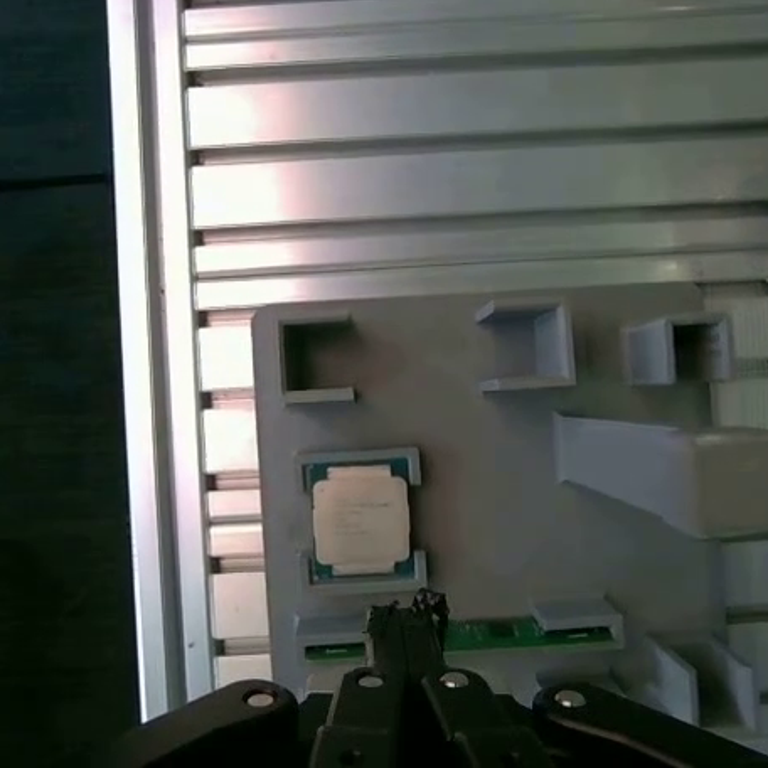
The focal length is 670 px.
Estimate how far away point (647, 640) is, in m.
0.314
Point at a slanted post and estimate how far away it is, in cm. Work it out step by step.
Location: (674, 465)
Endpoints: (665, 522), (672, 428)
Apparent size = sqrt((672 - 665)**2 + (522 - 428)**2) = 94 px
True size ~ 2.7 cm
Depth = focal length * true size / apparent size = 670 * 2.7 / 94 = 19.2 cm
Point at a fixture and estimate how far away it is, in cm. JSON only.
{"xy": [479, 516], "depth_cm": 31.7}
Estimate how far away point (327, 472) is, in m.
0.304
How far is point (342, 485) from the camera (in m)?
0.303
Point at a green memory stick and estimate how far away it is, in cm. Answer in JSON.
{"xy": [494, 635], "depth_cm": 30.0}
